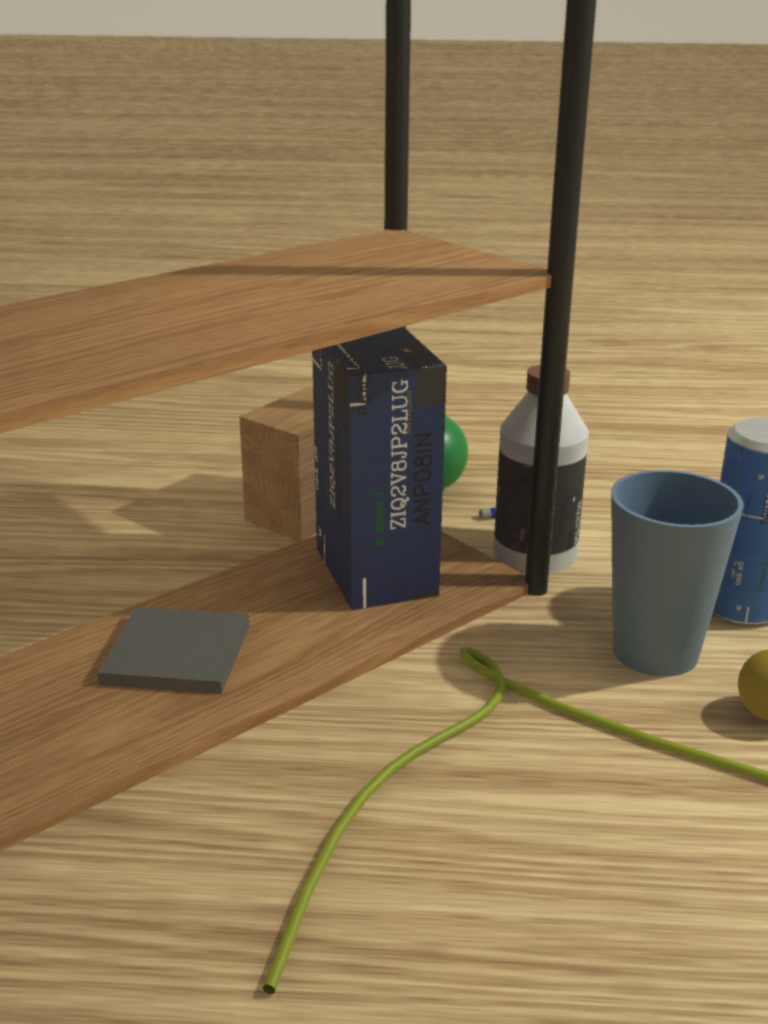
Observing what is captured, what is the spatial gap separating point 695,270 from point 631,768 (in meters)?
1.096

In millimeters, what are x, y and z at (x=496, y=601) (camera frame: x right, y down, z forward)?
(78, 62, 794)

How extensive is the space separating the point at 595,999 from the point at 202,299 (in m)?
0.420

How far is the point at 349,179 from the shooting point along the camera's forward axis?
7.027 feet

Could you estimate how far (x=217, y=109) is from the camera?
9.648 feet

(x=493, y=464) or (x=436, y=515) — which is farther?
(x=493, y=464)

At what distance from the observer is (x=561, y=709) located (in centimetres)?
68.9

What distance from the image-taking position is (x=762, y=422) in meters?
0.751

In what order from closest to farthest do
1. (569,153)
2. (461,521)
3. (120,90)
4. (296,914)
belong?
(296,914), (569,153), (461,521), (120,90)

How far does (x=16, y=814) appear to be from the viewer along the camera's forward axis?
59.9 centimetres

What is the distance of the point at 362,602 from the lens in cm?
77.8

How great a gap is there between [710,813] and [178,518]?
1.571ft

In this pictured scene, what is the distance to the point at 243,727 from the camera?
67.1 centimetres

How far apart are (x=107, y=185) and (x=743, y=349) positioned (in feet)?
4.152

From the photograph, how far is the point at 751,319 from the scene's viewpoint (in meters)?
1.392

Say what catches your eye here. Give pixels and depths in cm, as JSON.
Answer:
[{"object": "cup", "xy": [667, 565], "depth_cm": 68.1}, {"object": "tile", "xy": [175, 650], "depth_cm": 71.9}]

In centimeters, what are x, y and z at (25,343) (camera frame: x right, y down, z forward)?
(-18.4, -8.6, 58.8)

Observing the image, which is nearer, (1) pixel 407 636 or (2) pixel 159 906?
(2) pixel 159 906
